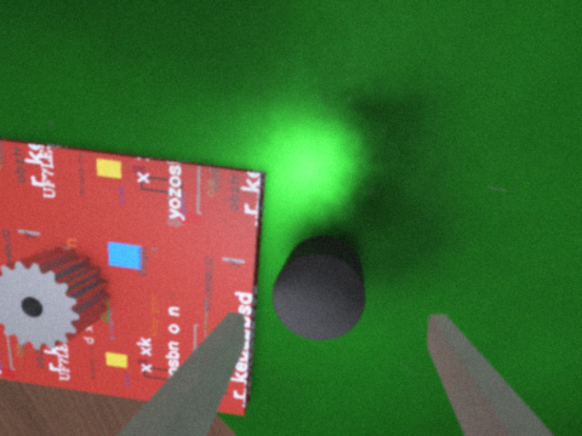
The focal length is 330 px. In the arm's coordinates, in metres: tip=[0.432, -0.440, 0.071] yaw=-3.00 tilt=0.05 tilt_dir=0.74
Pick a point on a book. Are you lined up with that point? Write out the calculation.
Book: pixel (127, 230)
Where the gripper would land: (339, 282)
Offset right in the image ~ -0.115 m
Offset up in the image ~ 0.018 m
Image right, in the arm's axes = (cos(yaw), sin(yaw)) = (cos(-3.00), sin(-3.00)) = (-0.990, -0.141)
Image up, in the arm's axes = (-sin(yaw), cos(yaw)) = (0.141, -0.990)
Move = offset right * image right + offset up * image up = -0.115 * (-0.990, -0.141) + 0.018 * (0.141, -0.990) = (0.116, -0.002) m
Goal = tip + move = (0.432, -0.440) + (0.116, -0.002) = (0.548, -0.442) m
Length of the move = sqrt(0.116**2 + (-0.002)**2) = 0.116 m
Lined up (within 0.02 m)? 0.116 >= 0.02, so no
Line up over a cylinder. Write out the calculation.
Cylinder: pixel (320, 288)
Where the gripper would land: (339, 282)
Offset right in the image ~ -0.009 m
Offset up in the image ~ -0.003 m
Image right, in the arm's axes = (cos(yaw), sin(yaw)) = (cos(-3.00), sin(-3.00)) = (-0.990, -0.141)
Image up, in the arm's axes = (-sin(yaw), cos(yaw)) = (0.141, -0.990)
Move = offset right * image right + offset up * image up = -0.009 * (-0.990, -0.141) + (-0.003) * (0.141, -0.990) = (0.008, 0.004) m
Goal = tip + move = (0.432, -0.440) + (0.008, 0.004) = (0.440, -0.436) m
Length of the move = sqrt(0.008**2 + 0.004**2) = 0.009 m
Lined up before moving (within 0.02 m)? 0.009 < 0.02, so yes
